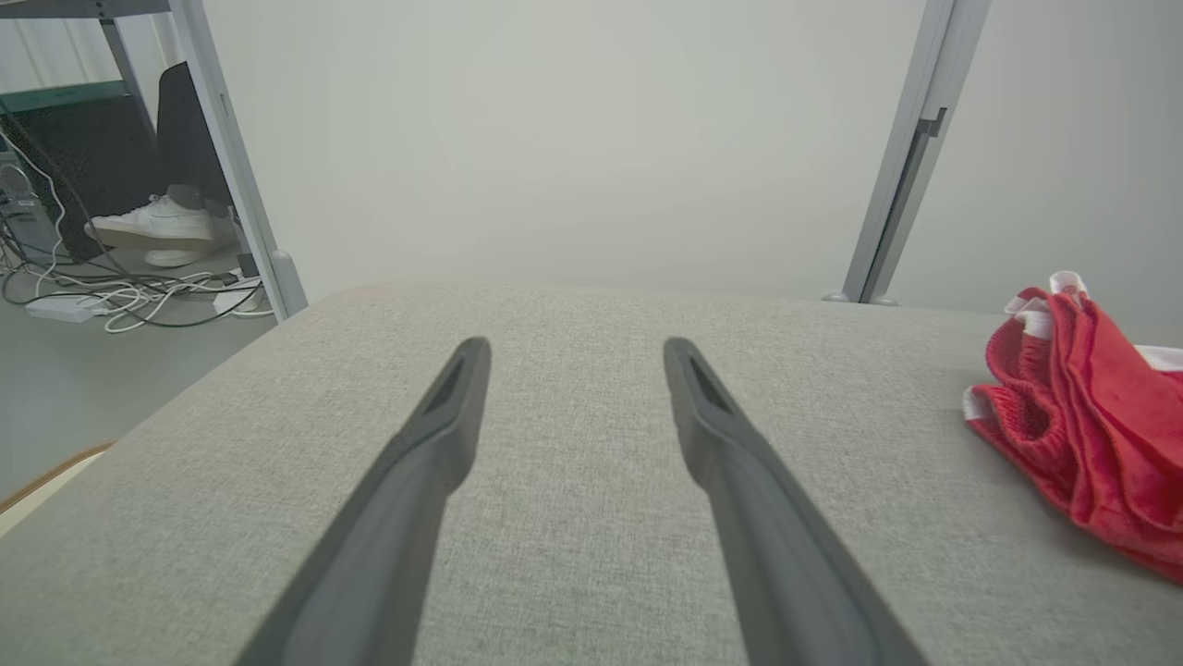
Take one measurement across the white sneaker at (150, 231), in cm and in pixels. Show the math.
Real size ~ 15.7 cm
Edges: (150, 200), (150, 249)
Apparent size = 249 - 200 = 49 px
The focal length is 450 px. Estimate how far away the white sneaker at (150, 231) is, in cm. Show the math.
Depth = focal length * real size / apparent size = 450 * 15.7 / 49 = 144.2 cm
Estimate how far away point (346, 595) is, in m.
0.054
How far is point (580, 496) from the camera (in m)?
0.220
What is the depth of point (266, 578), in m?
0.186
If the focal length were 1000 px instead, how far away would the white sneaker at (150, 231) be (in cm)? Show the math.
Depth = focal length * real size / apparent size = 1000 * 15.7 / 49 = 320.4 cm
